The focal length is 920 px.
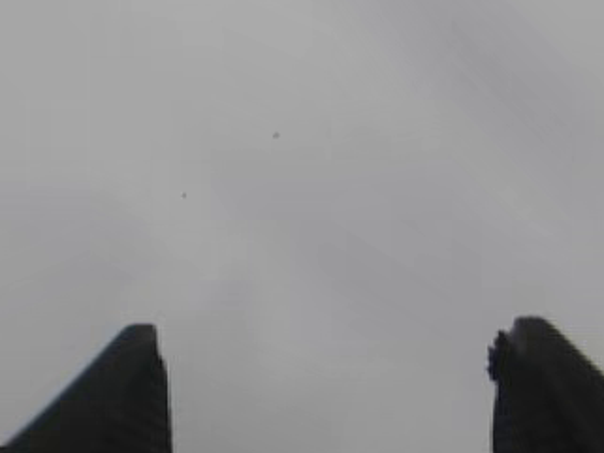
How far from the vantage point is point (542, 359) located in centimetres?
10.4

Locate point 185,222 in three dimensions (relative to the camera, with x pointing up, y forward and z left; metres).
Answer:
(0.001, 0.314, 0.039)

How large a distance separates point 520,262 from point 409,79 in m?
0.069

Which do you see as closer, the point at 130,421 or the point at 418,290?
the point at 130,421

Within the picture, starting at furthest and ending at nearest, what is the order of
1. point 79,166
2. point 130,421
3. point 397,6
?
point 79,166 > point 397,6 > point 130,421

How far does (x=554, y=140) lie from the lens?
290mm

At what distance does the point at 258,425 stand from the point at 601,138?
15.0 centimetres

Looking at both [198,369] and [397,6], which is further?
[198,369]

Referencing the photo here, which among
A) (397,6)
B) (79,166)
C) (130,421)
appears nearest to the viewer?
(130,421)

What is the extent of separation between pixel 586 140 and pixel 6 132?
0.192 metres

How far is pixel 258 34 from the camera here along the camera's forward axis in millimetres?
297

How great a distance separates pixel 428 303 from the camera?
1.007 ft

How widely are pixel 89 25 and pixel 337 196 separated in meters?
0.100

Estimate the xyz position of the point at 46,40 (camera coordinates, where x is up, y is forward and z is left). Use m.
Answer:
(0.062, 0.308, 0.085)

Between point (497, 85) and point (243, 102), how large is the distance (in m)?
0.083

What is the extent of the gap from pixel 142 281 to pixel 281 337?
51mm

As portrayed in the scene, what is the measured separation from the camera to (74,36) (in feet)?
1.005

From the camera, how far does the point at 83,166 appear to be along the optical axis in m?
0.315

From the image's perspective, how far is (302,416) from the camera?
322mm

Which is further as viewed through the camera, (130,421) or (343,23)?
(343,23)

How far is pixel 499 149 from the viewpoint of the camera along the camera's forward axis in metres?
0.293

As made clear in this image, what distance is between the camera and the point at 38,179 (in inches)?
12.54

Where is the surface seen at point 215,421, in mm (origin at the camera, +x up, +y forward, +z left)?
(-67, 327, 30)
